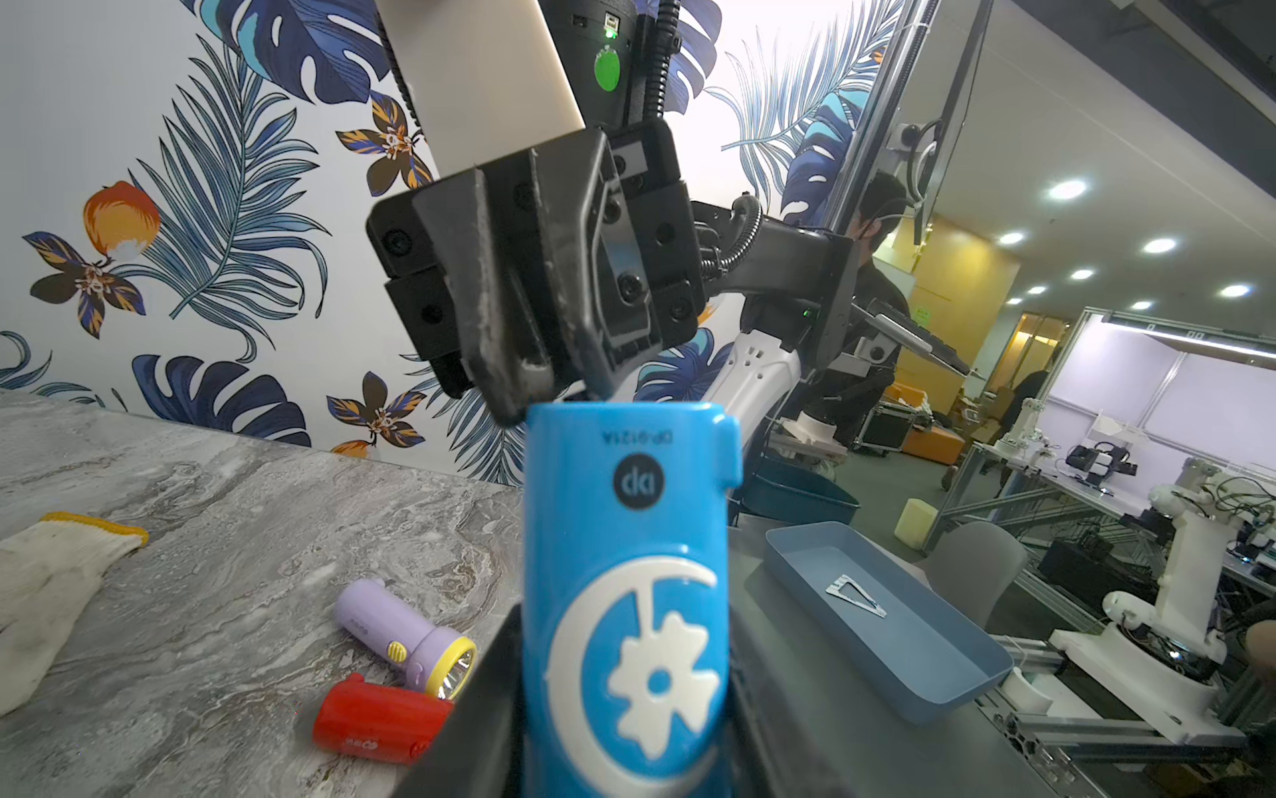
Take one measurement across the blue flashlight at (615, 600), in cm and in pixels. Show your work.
Real size ~ 3.0 cm
Edge pixels: (524, 599), (728, 603)
Size in the image = sqrt((728 - 524)**2 + (603 - 599)**2) = 204 px
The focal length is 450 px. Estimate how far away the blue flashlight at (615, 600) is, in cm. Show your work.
Distance from the camera = focal length * real size / size in the image = 450 * 3.0 / 204 = 6.6 cm
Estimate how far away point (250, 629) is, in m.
0.346
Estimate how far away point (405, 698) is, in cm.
30.4
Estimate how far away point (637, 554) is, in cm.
6.2
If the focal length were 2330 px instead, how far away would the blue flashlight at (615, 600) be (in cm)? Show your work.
Distance from the camera = focal length * real size / size in the image = 2330 * 3.0 / 204 = 34.3 cm
